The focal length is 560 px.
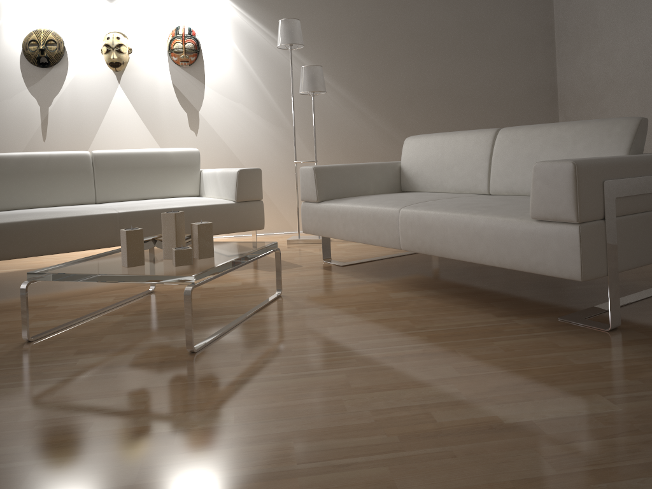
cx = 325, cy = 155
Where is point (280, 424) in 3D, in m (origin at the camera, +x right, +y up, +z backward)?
(-0.11, -0.63, -1.31)

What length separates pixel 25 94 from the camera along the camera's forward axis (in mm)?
4421

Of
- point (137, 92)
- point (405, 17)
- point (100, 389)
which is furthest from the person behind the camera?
point (405, 17)

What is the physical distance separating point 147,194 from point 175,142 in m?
0.93

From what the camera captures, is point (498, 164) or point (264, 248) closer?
point (264, 248)

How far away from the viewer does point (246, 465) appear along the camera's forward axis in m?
1.14

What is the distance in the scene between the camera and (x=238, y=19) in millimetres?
4660

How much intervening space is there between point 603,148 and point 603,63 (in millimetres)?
2357

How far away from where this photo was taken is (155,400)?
1479mm

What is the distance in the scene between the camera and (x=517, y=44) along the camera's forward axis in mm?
4999

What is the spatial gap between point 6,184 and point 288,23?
84.1 inches

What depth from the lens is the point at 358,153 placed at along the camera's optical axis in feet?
15.7

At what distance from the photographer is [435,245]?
7.62 feet

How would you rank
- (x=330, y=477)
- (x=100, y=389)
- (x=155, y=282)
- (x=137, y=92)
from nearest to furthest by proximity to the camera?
1. (x=330, y=477)
2. (x=100, y=389)
3. (x=155, y=282)
4. (x=137, y=92)

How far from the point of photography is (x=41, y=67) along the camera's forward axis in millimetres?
4424

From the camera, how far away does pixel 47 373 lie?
1.71 metres

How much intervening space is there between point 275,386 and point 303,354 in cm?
24

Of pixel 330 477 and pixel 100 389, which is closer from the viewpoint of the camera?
pixel 330 477

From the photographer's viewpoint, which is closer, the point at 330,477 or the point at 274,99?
the point at 330,477

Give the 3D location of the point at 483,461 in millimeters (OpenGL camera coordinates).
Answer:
(316, -613, -1117)

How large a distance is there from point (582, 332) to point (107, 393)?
58.9 inches

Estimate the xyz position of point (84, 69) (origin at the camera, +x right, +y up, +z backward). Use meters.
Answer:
(-1.94, 0.69, -4.49)

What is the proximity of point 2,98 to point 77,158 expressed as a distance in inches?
53.8
